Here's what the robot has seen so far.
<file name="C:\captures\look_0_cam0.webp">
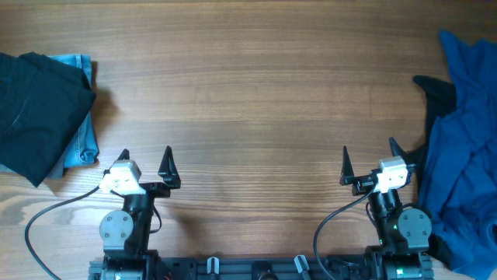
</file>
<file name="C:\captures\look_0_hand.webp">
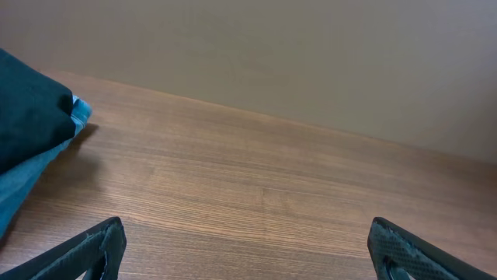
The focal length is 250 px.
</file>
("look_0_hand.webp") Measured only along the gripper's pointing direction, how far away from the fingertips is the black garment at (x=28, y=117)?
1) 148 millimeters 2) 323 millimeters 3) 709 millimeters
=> 1
